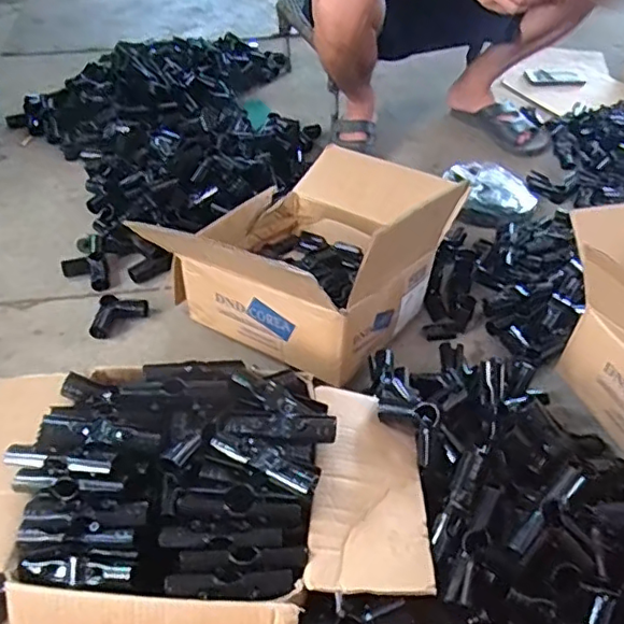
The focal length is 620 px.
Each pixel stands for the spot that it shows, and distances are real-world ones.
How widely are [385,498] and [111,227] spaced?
798 mm

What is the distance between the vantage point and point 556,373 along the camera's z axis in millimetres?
1013

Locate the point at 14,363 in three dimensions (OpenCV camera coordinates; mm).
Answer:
(-501, 86, 1048)

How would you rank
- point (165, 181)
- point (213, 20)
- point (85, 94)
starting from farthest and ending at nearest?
point (213, 20) → point (85, 94) → point (165, 181)

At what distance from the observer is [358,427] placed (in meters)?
0.803

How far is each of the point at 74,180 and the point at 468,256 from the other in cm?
87.7

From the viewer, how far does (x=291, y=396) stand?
2.591 feet

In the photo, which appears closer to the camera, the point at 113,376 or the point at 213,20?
the point at 113,376

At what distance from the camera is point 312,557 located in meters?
0.663

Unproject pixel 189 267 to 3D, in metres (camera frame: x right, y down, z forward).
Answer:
(-0.200, -0.073, 1.017)

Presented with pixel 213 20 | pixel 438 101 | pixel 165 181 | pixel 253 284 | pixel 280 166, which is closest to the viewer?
pixel 253 284

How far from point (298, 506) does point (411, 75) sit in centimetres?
139.8

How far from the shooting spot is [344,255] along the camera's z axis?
1160mm

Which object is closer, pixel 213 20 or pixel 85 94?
pixel 85 94

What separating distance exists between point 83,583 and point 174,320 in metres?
0.538

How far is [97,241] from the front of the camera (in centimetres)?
120.7

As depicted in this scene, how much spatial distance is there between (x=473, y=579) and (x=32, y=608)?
47.0 cm

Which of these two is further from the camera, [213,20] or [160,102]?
[213,20]

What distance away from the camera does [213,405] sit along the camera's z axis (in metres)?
0.771

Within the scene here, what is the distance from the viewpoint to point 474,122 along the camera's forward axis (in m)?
1.696

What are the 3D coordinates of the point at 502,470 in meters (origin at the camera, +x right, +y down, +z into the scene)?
(0.243, 0.202, 0.793)

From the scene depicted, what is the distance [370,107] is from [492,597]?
3.805 ft

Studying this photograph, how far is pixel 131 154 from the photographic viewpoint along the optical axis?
1340mm
